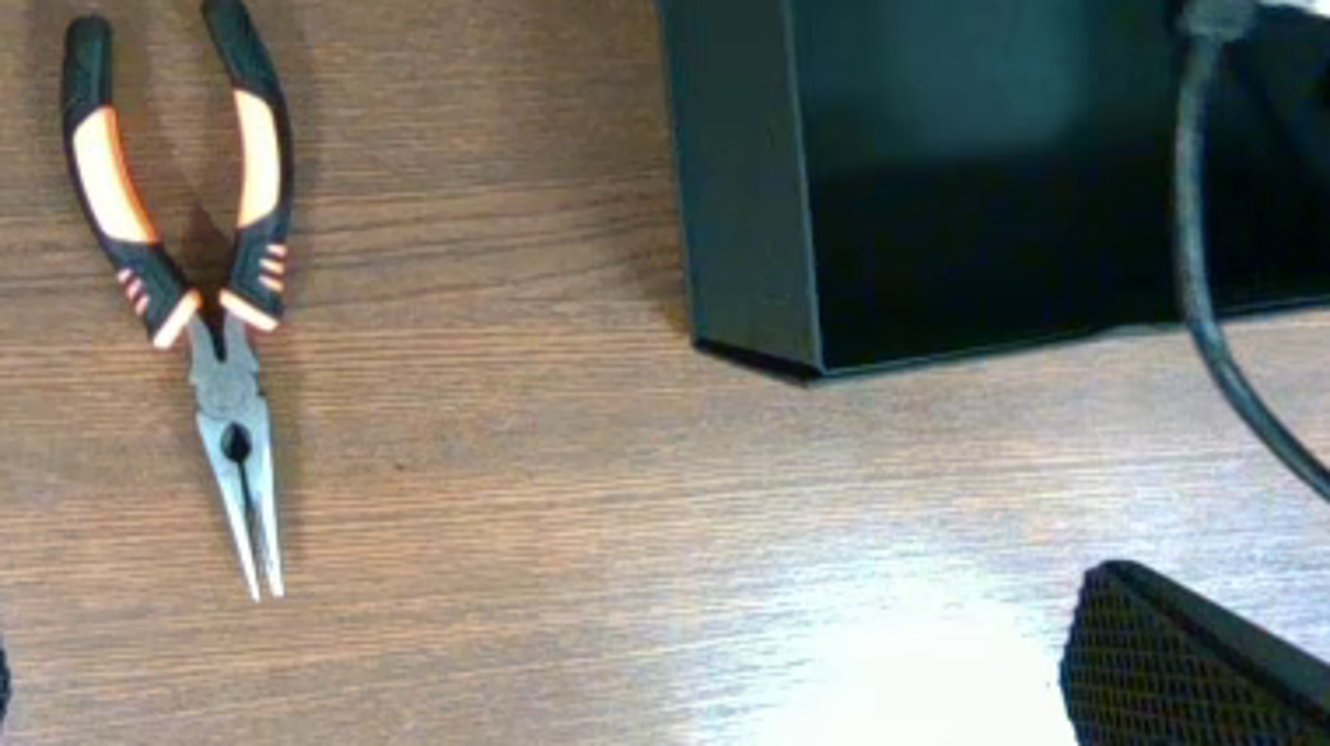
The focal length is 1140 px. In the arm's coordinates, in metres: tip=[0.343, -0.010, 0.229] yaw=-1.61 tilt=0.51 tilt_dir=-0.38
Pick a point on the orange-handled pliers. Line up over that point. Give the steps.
Orange-handled pliers: pixel (169, 306)
Spot straight below the gripper: (383, 358)
Gap right in the picture ≈ -0.058 m
Gap up in the picture ≈ 0.015 m
Picture right, in the arm's axes = (cos(yaw), sin(yaw)) = (cos(-1.61), sin(-1.61)) = (-0.039, -0.999)
Picture up, in the arm's axes = (-sin(yaw), cos(yaw)) = (0.999, -0.039)
Move = gap right × picture right + gap up × picture up = -0.058 × (-0.039, -0.999) + 0.015 × (0.999, -0.039) = (0.017, 0.057) m
New position = tip + move = (0.343, -0.010) + (0.017, 0.057) = (0.360, 0.047) m
Length of the move = √(0.017² + 0.057²) = 0.059 m
Already lined up (within 0.02 m)? 0.059 ≥ 0.02, so no
